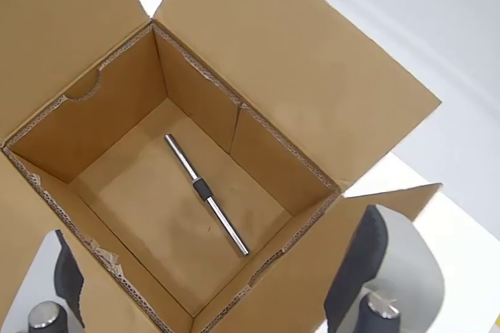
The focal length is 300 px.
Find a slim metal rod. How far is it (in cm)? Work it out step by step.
Pixel: (200, 184)
Endpoints: (164, 136), (248, 254)
Size in pixels = √((248 - 164)² + (254 - 136)²) = 145 px
Physical size ≈ 22.5 cm
Depth = focal length × physical size / size in pixels = 300 × 22.5 / 145 = 46.6 cm
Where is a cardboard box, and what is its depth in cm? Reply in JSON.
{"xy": [281, 103], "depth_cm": 31.1}
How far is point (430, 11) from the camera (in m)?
1.363
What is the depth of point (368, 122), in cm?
28.7
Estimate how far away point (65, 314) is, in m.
0.082
